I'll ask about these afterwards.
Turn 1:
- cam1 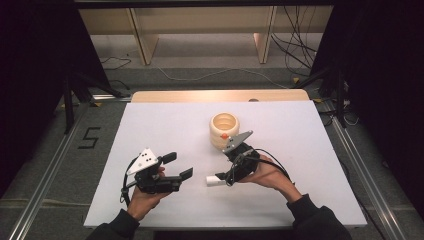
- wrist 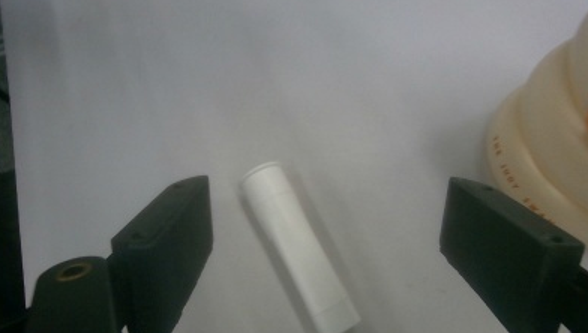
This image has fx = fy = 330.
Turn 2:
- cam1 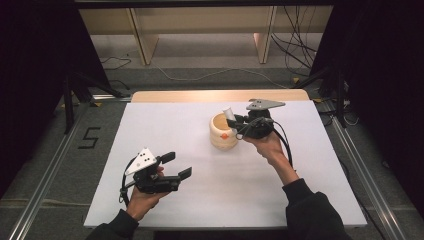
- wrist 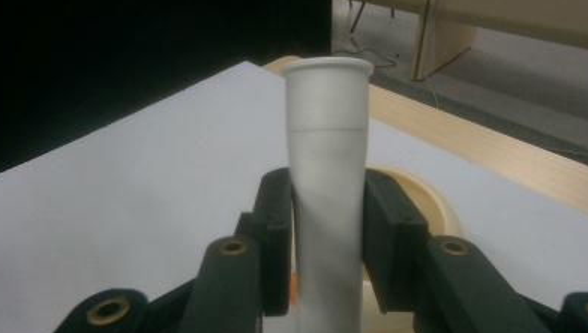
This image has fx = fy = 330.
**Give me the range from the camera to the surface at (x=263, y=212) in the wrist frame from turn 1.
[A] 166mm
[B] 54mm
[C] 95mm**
A

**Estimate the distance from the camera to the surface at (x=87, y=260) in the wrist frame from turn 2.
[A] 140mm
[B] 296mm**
B

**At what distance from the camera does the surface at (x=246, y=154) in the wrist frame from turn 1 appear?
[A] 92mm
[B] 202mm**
B

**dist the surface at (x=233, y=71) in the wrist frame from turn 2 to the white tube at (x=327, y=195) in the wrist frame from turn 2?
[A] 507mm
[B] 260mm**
A

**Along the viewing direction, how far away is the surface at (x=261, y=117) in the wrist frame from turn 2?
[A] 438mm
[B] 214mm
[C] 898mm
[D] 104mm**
A

